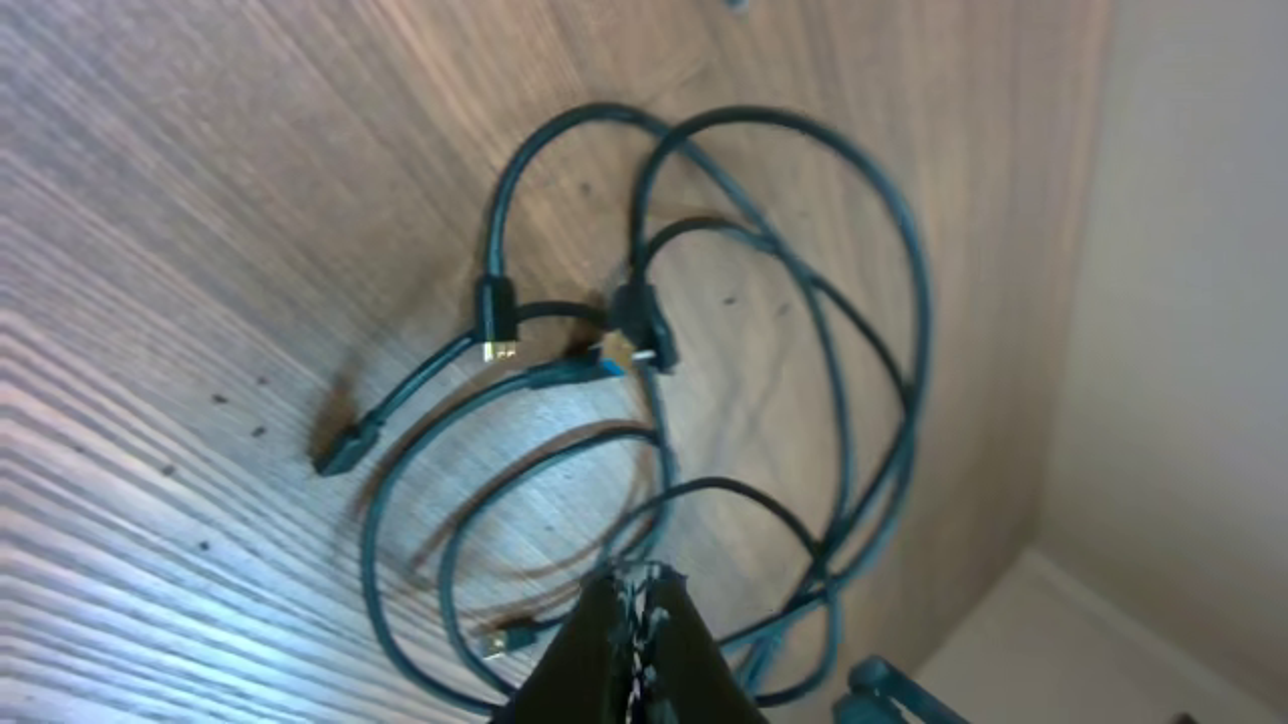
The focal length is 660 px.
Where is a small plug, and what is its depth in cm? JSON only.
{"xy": [494, 290], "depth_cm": 23.3}
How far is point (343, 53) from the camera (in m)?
0.179
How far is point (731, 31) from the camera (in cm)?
24.9
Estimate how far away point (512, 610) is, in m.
0.332
